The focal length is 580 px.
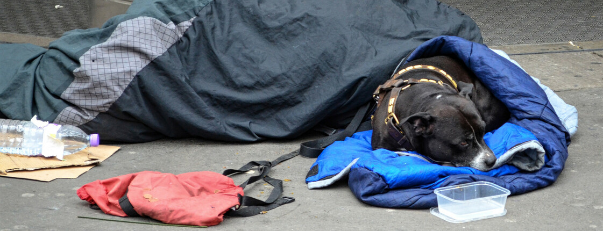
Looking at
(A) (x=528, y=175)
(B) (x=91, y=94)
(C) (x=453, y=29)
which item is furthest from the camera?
(C) (x=453, y=29)

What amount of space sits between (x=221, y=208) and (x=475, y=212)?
124 cm

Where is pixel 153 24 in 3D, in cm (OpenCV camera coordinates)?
(-103, -63, 398)

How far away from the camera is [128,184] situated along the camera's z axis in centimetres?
293

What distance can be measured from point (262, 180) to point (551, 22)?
5194 mm

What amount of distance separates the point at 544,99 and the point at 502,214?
1212mm

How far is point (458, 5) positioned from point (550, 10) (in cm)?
126

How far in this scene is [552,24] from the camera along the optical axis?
23.0 ft

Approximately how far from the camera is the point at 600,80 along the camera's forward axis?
17.1 feet

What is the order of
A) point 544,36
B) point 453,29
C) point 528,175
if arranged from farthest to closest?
1. point 544,36
2. point 453,29
3. point 528,175

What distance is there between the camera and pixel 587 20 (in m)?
7.19

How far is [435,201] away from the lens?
115 inches

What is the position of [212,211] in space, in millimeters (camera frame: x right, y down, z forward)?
(-421, 455, 2727)

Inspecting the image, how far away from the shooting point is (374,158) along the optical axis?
3338 mm

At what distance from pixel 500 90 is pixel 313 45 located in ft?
4.39

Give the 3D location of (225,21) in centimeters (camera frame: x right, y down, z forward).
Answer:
(-57, -70, 428)

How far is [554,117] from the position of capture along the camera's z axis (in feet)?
11.8

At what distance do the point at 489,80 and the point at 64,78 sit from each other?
287 cm

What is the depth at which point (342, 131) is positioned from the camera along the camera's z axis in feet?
13.1

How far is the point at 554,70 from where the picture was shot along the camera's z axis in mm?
5508

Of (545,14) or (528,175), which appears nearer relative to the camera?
(528,175)

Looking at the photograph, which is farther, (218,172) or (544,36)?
(544,36)
